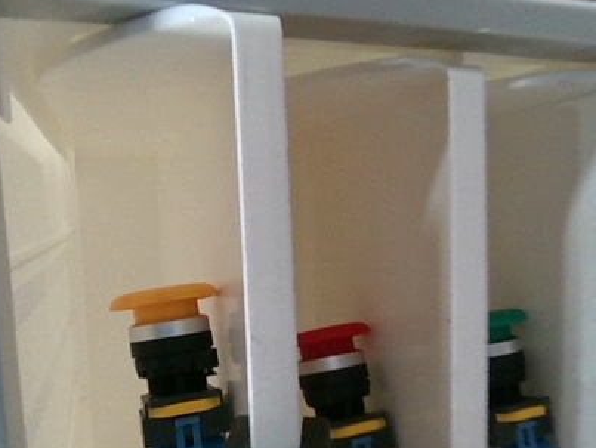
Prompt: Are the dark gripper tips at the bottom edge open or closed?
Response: They look open.

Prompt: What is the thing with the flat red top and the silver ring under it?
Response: It looks like a red mushroom-style push button.

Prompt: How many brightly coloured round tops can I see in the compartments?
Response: There are three coloured tops in view.

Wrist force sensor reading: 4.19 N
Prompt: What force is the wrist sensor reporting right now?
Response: 4.19 N

Prompt: ok so the spot at pixel (187,36) and the spot at pixel (153,320), which one is further away from the camera in this shot
Response: the spot at pixel (153,320)

Prompt: Compare the depth of the spot at pixel (225,419) and the spot at pixel (222,43). Which is farther?
Response: the spot at pixel (225,419)

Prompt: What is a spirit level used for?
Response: A spirit level is used to check whether a surface is perfectly horizontal or vertical.

Prompt: What is the depth value of the orange-capped button near (167,339)? In millimeters, please. No need to be exact.
Response: about 208 millimetres

